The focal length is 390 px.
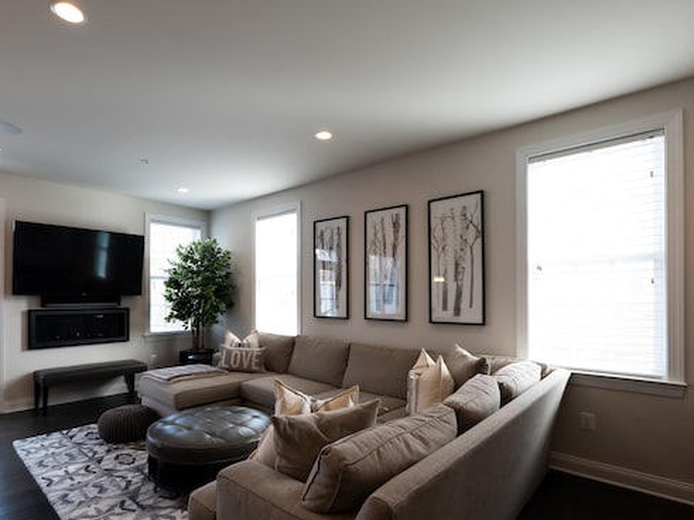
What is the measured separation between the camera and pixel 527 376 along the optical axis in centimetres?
261

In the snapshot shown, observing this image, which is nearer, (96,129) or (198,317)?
(96,129)

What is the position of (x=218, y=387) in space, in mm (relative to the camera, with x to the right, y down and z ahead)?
(-1274, 1264, 3705)

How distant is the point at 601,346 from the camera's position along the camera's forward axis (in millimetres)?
3017

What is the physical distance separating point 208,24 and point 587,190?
286 centimetres

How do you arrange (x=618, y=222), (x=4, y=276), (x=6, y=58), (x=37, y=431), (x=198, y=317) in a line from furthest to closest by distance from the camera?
(x=198, y=317) → (x=4, y=276) → (x=37, y=431) → (x=618, y=222) → (x=6, y=58)

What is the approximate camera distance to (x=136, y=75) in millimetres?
2450

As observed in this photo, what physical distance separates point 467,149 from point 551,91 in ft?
2.91

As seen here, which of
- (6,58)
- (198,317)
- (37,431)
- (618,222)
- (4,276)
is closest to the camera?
(6,58)

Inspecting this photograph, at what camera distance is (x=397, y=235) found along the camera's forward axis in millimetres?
4050

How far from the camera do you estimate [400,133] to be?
3.52 m

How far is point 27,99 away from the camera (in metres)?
2.67

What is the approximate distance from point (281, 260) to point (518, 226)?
9.76 ft

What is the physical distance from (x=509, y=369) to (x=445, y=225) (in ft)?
4.98

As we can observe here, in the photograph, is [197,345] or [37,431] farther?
[197,345]

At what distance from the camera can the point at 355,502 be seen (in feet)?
3.96

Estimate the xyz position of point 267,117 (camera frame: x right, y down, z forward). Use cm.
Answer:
(-64, -112, 312)

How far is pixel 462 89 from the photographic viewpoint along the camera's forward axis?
2808 millimetres

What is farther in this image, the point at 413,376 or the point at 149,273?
the point at 149,273

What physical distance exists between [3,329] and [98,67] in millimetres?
3627

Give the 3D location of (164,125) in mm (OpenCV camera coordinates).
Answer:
(-1519, -1113, 3176)

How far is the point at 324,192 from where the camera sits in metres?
4.78

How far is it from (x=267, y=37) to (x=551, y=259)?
2642 mm
